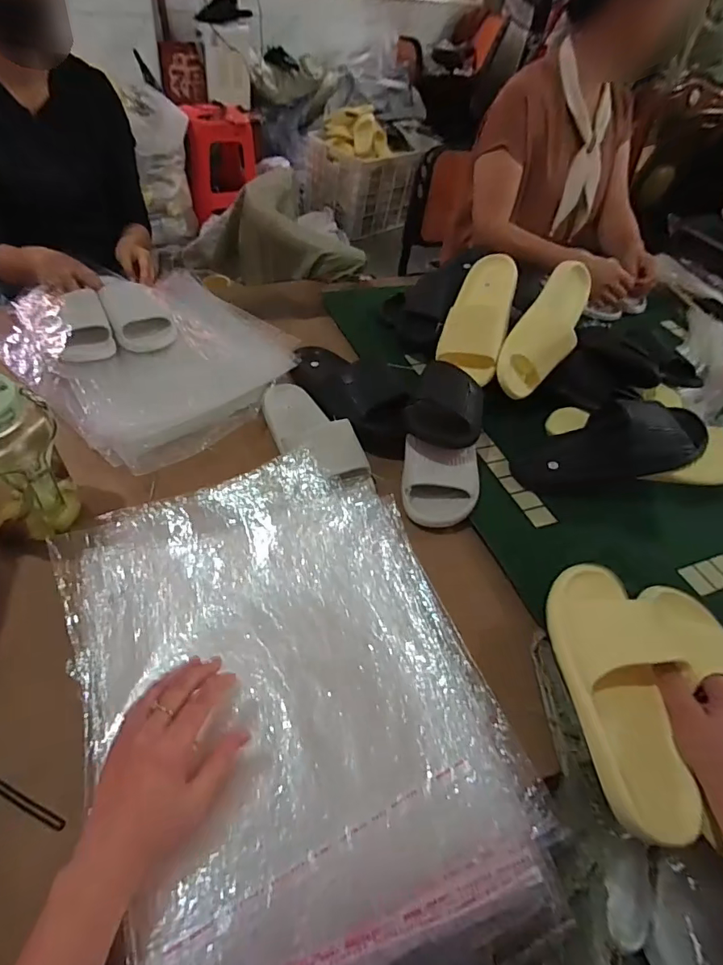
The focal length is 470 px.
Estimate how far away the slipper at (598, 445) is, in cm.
69.2
